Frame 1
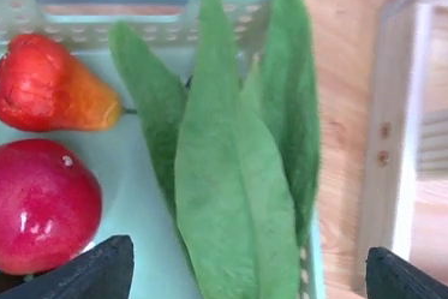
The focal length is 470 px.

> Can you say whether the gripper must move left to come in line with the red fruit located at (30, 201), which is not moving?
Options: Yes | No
Yes
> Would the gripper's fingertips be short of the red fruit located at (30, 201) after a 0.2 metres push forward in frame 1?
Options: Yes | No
No
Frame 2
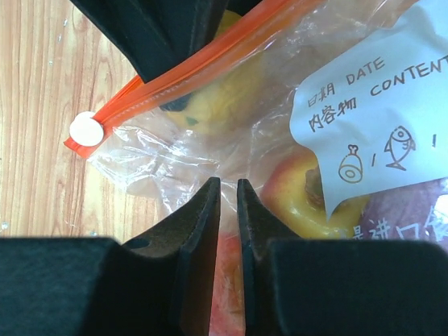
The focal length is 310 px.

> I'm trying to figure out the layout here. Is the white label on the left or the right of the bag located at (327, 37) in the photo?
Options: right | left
right
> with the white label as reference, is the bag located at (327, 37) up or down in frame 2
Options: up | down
up
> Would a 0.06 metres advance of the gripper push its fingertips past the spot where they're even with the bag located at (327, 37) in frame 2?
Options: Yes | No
Yes
